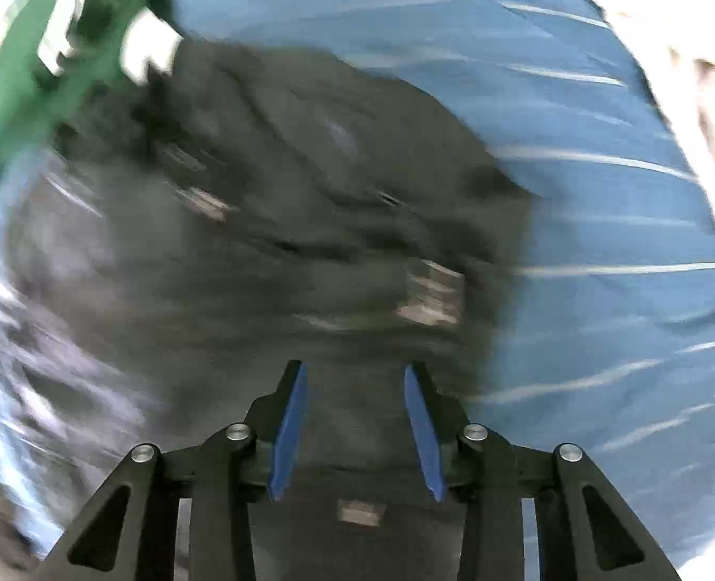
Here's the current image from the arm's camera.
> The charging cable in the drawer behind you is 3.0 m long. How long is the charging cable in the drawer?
3.0 m
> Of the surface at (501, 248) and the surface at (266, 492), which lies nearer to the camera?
Between the surface at (501, 248) and the surface at (266, 492), the lens is nearest to the surface at (266, 492).
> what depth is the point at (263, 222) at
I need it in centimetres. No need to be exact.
In camera coordinates, the point at (263, 222) has a depth of 19 cm.
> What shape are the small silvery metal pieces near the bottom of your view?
They are round.
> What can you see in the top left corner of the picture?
Something green with white stripes
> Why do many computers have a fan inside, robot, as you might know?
The fan moves air to keep parts such as the processor from overheating.
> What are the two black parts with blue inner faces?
Your gripper's fingers
